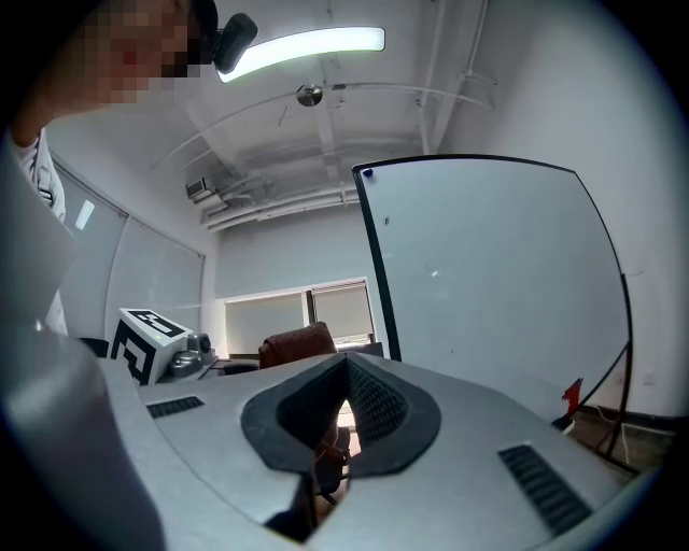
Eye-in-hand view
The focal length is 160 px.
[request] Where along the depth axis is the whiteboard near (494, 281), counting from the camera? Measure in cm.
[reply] ~30 cm.
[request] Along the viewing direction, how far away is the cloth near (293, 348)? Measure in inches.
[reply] ~6 in.
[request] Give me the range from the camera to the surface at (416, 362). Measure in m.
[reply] ~0.30 m.
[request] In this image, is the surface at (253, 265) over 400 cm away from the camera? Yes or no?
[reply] No.
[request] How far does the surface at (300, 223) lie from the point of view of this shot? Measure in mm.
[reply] ~2224 mm.
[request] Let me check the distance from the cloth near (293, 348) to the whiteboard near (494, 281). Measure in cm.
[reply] ~43 cm.
